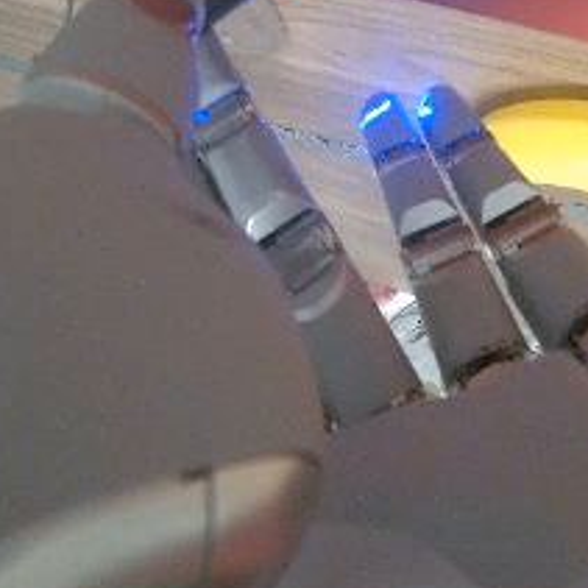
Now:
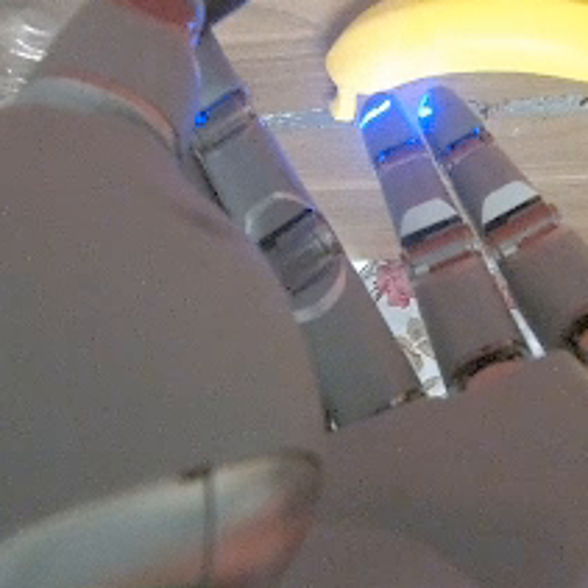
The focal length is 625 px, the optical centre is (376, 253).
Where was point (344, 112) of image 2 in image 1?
hidden
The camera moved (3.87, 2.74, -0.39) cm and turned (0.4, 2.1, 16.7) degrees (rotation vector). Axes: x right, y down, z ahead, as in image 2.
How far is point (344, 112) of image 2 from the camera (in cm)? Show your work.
In image 1: hidden, so can't triangulate
Estimated depth ≈ 35.0 cm
